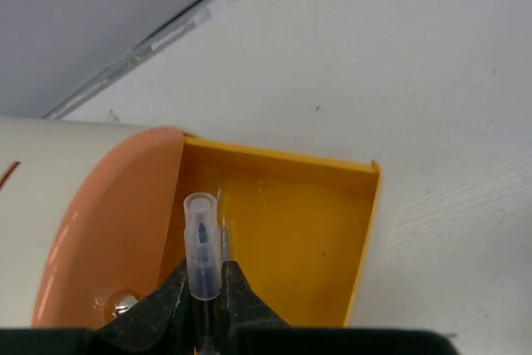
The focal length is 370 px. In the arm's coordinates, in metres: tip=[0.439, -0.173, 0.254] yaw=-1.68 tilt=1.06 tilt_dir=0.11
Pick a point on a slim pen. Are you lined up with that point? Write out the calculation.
Slim pen: at (200, 233)
Where the gripper would land, going straight down: (286, 273)
Error right in the picture ≈ 0.015 m (measured parallel to the ground, though from here the point appears left of the landing spot)
Error up in the picture ≈ 0.010 m
Picture right, in the arm's axes = (cos(yaw), sin(yaw)) = (cos(-1.68), sin(-1.68)) = (-0.109, -0.994)
Picture up, in the arm's axes = (-sin(yaw), cos(yaw)) = (0.994, -0.109)
Move = error right · picture right + error up · picture up = 0.015 · (-0.109, -0.994) + 0.010 · (0.994, -0.109) = (0.008, -0.016) m
Target = tip + move = (0.439, -0.173) + (0.008, -0.016) = (0.447, -0.189) m
Length of the move = √(0.008² + (-0.016)²) = 0.018 m
Lined up (within 0.02 m)? 0.018 < 0.02, so yes
